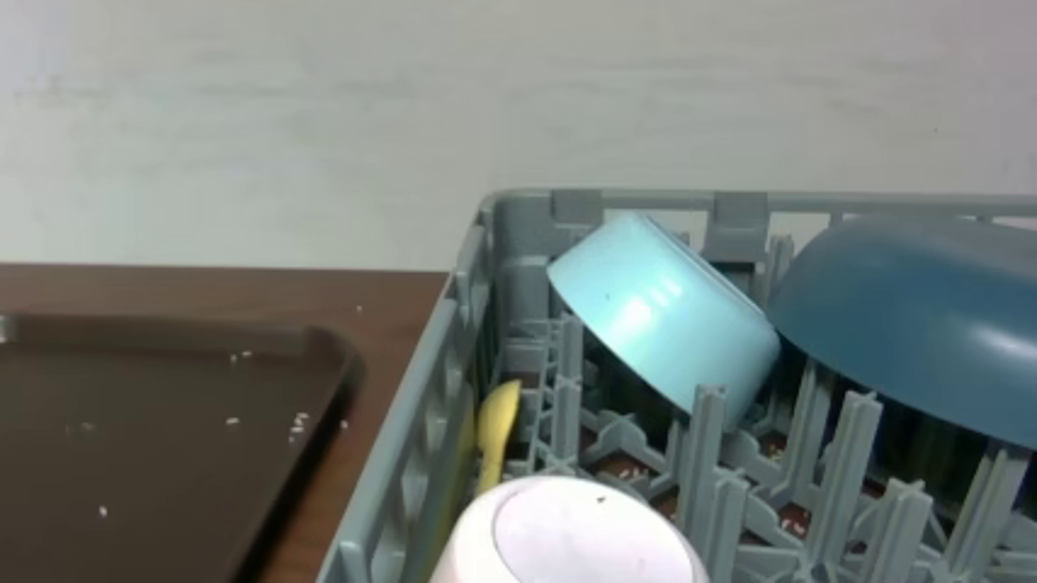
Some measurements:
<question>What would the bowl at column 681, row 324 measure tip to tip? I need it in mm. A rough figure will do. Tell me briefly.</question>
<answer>About 102 millimetres, I think.</answer>
